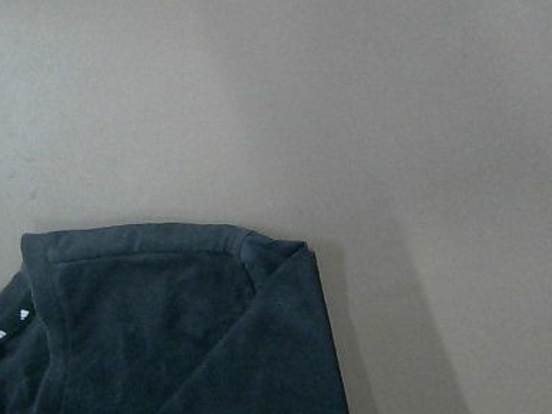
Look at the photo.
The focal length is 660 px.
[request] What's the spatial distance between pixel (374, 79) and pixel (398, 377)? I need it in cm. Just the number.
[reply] 12.5
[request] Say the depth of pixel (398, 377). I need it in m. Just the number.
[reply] 0.276
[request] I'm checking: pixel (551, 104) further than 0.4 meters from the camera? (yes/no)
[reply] no
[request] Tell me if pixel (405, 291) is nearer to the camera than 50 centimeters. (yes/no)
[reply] yes
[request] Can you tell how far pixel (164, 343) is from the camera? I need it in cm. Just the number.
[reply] 33.6
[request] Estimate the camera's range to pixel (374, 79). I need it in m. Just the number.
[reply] 0.272
